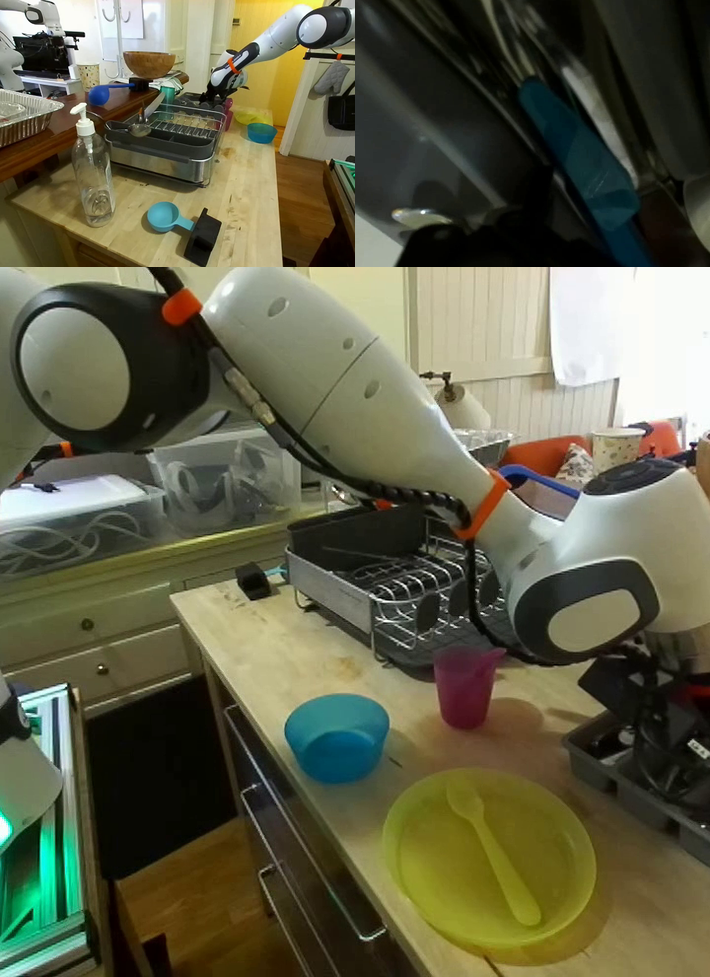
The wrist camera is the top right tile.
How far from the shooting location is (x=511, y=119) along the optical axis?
0.477 ft

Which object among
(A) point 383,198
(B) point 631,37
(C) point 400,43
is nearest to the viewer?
(B) point 631,37

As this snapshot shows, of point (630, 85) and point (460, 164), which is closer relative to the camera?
point (630, 85)

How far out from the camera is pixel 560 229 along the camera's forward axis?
0.577 feet

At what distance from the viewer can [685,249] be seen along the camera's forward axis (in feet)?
0.637

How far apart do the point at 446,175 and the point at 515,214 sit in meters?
0.070

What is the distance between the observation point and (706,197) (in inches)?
6.59

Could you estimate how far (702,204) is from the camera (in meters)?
0.170

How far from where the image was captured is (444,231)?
0.110m

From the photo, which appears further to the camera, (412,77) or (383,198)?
(383,198)

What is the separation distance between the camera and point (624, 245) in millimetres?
185

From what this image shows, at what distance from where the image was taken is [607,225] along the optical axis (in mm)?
173

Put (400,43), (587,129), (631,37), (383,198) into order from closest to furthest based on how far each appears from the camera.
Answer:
(631,37) < (400,43) < (587,129) < (383,198)

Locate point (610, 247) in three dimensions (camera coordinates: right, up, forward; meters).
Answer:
(0.036, -0.053, 0.188)

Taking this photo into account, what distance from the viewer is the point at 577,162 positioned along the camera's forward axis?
14.8 centimetres

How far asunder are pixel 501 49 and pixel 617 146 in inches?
1.96

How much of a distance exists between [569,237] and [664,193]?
4.6 cm

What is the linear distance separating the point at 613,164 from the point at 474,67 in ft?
0.191

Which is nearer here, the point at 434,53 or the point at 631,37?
the point at 631,37

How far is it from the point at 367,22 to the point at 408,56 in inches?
0.52

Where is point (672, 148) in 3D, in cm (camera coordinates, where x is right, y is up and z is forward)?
(4.0, -0.4, 11.4)

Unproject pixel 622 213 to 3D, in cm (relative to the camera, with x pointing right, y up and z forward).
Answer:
(3.7, -3.3, 16.4)
